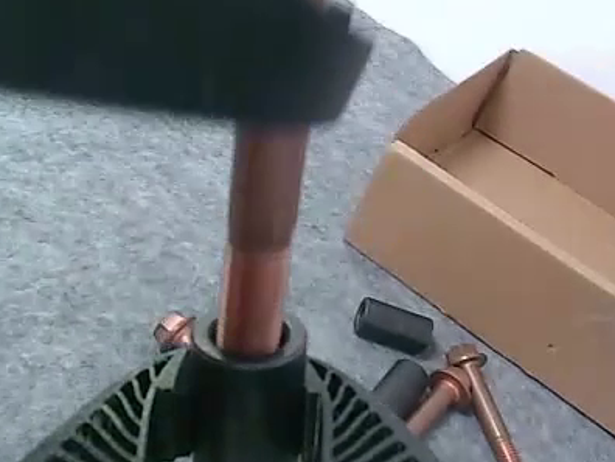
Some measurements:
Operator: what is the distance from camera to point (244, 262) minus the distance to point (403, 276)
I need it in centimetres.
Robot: Approximately -26.4 centimetres
